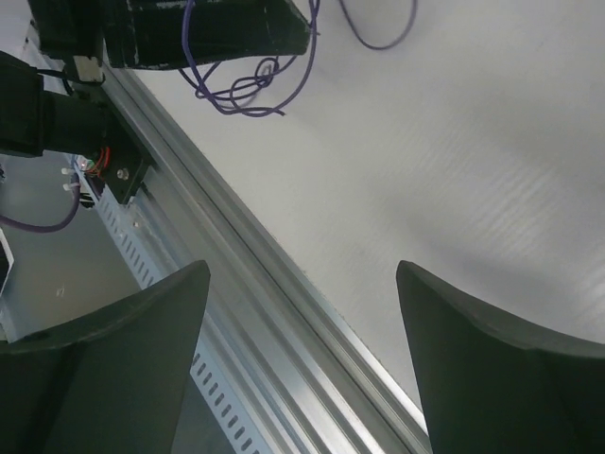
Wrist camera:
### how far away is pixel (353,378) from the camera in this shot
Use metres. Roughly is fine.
0.26 metres.

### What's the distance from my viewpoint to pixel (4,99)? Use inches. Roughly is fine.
13 inches.

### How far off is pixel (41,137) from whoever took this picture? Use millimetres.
355 millimetres.

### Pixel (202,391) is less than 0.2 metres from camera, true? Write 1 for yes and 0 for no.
0

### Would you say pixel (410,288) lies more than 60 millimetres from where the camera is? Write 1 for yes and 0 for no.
1

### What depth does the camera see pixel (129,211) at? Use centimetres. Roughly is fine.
41 centimetres.

